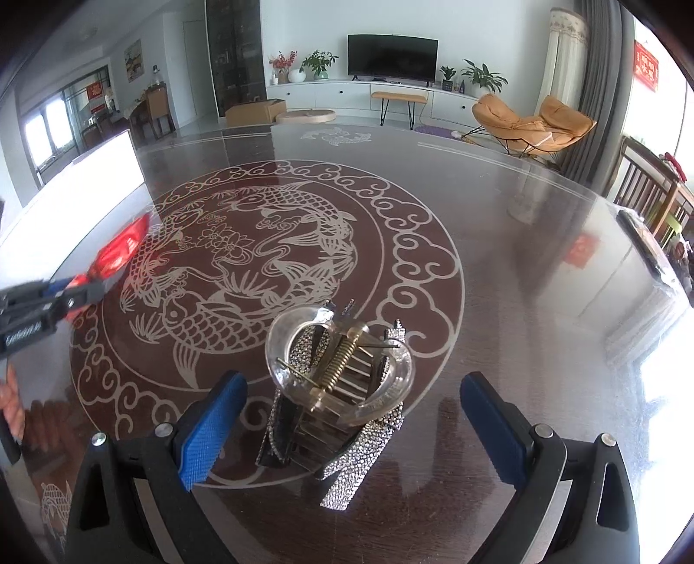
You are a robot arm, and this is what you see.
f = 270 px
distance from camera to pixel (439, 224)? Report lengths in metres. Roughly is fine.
0.22 metres
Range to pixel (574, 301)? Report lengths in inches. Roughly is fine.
6 inches
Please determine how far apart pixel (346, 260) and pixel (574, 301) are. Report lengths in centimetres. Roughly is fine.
19 centimetres
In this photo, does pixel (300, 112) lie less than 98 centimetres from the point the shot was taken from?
no
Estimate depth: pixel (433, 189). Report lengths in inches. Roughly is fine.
10 inches
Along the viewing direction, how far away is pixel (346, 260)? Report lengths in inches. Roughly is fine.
7 inches
